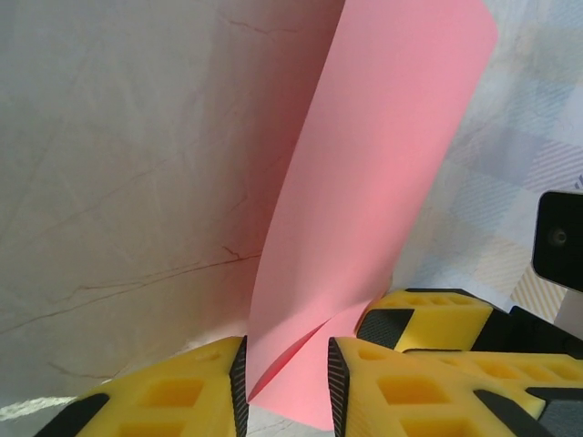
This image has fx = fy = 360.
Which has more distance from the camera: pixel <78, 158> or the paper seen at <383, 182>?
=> The paper seen at <383, 182>, I'd say.
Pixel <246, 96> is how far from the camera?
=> I'd say 7.4 cm.
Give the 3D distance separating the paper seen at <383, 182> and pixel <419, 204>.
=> I get 3.7 cm.
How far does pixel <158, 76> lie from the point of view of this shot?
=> 6.0 cm or so.
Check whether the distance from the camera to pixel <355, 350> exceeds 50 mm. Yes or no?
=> yes
